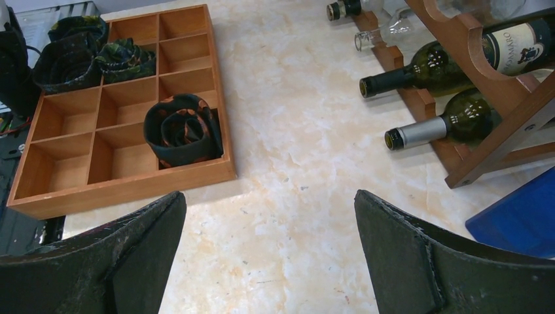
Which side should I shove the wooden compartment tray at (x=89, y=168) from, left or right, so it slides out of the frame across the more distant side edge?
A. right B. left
B
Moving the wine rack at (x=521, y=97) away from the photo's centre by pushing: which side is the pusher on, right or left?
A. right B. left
B
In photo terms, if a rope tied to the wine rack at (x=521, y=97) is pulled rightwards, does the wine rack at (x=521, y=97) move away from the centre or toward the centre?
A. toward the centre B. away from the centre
B
